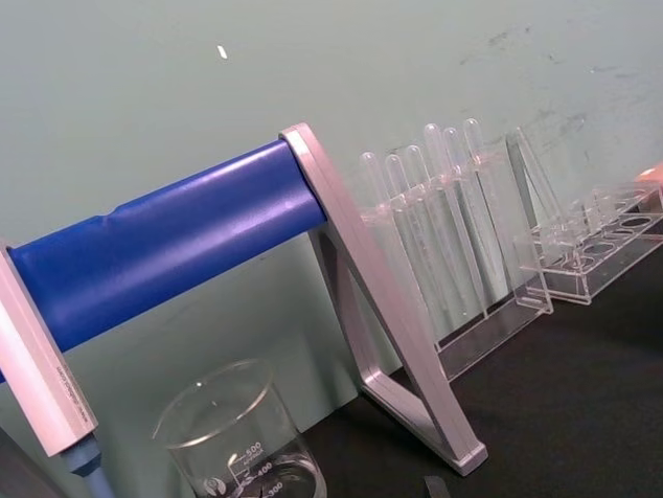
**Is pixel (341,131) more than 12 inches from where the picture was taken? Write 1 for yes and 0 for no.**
1

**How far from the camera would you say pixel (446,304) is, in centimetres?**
46.2 centimetres

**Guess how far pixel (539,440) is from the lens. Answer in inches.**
12.6 inches

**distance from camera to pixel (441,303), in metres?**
0.460 metres

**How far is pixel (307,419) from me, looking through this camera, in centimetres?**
44.3 centimetres

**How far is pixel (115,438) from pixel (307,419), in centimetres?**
18.5 centimetres

